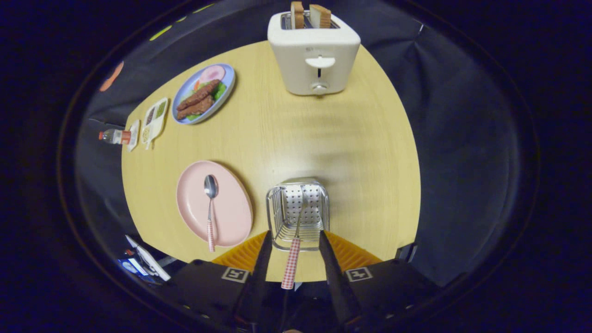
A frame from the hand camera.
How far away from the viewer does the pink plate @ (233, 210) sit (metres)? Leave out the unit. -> 0.262
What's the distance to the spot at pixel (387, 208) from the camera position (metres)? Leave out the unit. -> 0.246
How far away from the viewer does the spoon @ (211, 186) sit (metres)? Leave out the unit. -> 0.256
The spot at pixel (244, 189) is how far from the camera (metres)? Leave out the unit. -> 0.249
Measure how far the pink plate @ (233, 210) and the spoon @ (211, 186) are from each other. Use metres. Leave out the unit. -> 0.070
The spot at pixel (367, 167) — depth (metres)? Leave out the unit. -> 0.253
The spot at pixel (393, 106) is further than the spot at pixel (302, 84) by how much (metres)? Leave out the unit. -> 0.037
